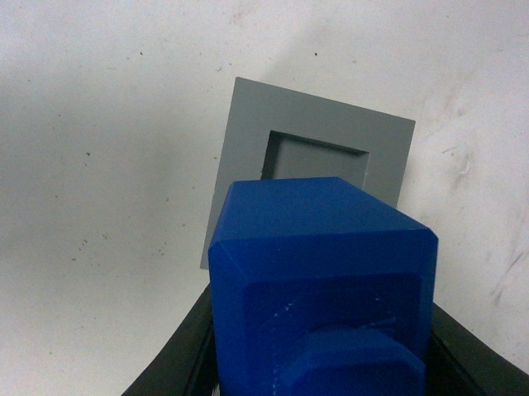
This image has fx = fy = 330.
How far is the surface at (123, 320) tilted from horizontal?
0°
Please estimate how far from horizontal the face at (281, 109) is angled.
3°
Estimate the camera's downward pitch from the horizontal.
83°
